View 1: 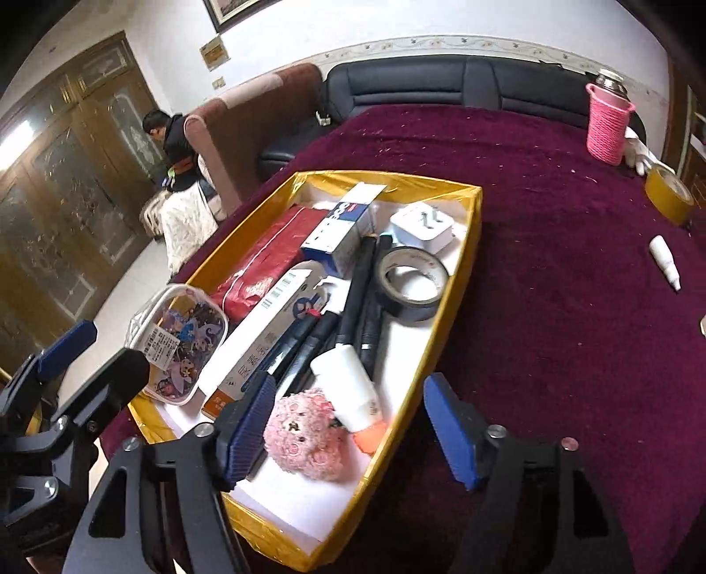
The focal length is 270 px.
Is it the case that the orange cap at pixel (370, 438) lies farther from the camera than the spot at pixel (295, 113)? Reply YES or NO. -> NO
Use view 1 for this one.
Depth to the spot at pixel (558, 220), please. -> ~0.220 meters
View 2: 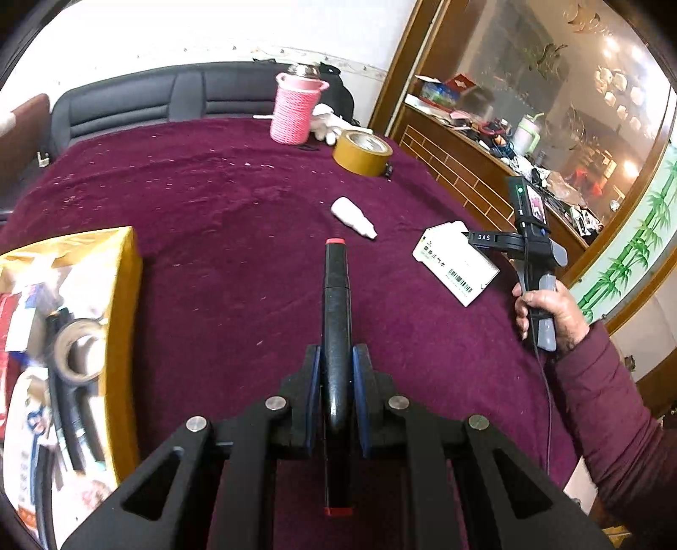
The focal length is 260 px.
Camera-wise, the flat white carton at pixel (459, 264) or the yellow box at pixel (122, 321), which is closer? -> the yellow box
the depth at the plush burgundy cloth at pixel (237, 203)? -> ~0.299 meters
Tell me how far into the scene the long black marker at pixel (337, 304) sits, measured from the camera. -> ~0.127 meters
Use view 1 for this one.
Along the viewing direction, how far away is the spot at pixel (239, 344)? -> ~0.187 meters
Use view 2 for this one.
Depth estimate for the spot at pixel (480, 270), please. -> ~0.277 meters
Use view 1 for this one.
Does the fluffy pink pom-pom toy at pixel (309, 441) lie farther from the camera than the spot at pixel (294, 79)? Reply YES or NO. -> NO
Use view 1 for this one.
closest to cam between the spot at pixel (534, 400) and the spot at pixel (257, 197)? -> the spot at pixel (534, 400)
